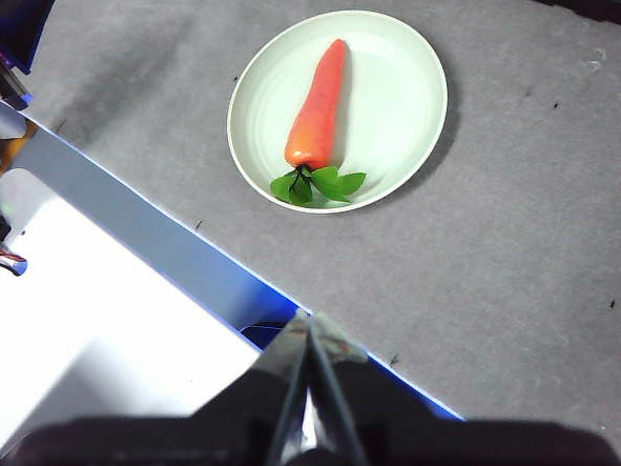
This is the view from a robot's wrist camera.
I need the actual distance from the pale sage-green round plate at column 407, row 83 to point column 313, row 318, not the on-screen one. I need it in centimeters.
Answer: 35.3 centimeters
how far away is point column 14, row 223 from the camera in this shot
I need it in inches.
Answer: 19.9 inches
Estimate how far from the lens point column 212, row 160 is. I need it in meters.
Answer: 0.469 meters
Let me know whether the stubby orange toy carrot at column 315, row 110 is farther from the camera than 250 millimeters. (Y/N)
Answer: Y
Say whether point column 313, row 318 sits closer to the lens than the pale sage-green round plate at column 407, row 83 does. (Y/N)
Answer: Y
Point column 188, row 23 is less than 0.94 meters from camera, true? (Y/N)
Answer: Y
